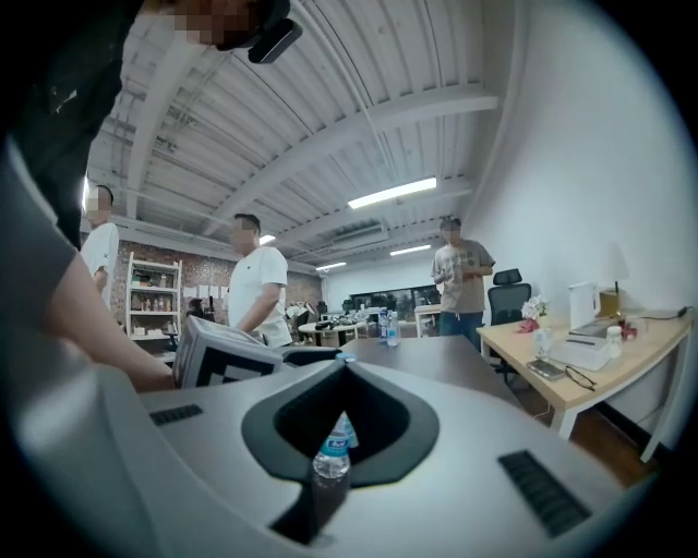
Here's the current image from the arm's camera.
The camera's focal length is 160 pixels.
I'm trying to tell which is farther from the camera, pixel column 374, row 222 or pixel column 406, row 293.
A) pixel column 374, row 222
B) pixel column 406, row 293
B) pixel column 406, row 293
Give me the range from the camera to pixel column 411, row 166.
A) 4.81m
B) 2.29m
B) 2.29m
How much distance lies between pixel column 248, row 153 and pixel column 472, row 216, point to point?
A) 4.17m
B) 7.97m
A) 4.17m
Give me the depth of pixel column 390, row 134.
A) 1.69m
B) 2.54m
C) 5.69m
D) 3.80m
A) 1.69m
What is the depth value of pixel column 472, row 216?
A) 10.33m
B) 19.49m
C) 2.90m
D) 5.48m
C) 2.90m
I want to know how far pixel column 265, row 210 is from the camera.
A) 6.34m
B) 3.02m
B) 3.02m
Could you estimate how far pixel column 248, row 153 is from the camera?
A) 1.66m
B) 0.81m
A) 1.66m
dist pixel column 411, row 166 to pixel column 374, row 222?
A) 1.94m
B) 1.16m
A) 1.94m
